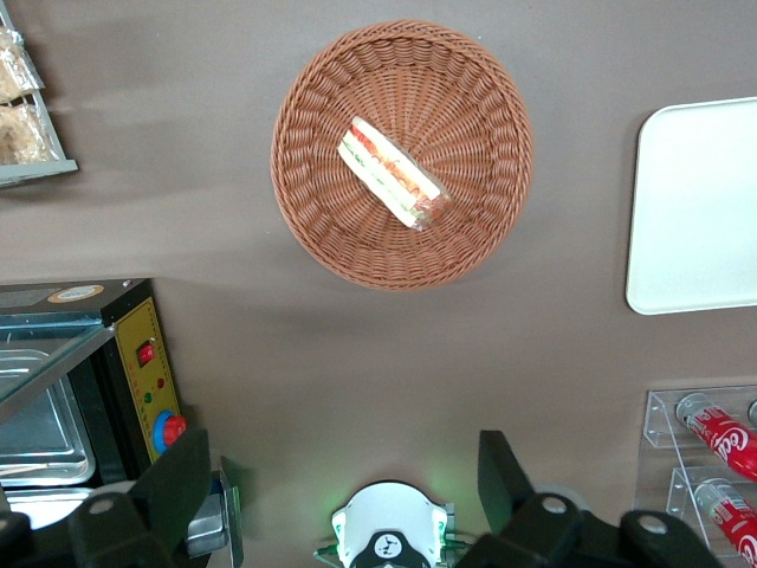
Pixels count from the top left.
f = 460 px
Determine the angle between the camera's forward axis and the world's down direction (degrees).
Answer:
around 19 degrees
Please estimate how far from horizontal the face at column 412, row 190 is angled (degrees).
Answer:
around 33 degrees
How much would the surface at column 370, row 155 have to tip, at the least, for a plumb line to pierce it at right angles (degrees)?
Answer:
around 46 degrees
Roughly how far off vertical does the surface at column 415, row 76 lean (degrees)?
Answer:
around 89 degrees
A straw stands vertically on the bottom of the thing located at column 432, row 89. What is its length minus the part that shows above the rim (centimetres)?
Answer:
around 4.4 centimetres
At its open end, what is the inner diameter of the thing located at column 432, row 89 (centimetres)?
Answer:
around 27.6 centimetres
